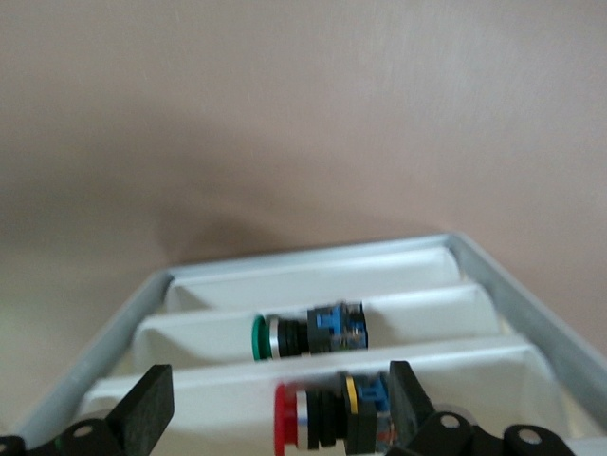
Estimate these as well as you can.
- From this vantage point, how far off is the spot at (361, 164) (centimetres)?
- About 31.5 cm
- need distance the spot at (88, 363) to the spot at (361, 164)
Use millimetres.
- About 245 mm
